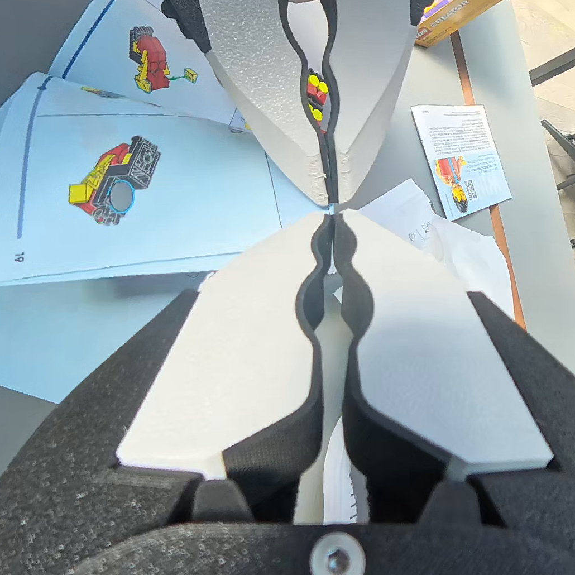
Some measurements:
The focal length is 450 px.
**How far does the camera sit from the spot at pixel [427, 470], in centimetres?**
It's roughly 6.6 centimetres from the lens.

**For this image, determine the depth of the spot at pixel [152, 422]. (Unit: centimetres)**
Around 7.3 centimetres.

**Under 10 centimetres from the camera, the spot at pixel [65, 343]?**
no

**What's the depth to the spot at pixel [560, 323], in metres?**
Close to 0.468 metres.

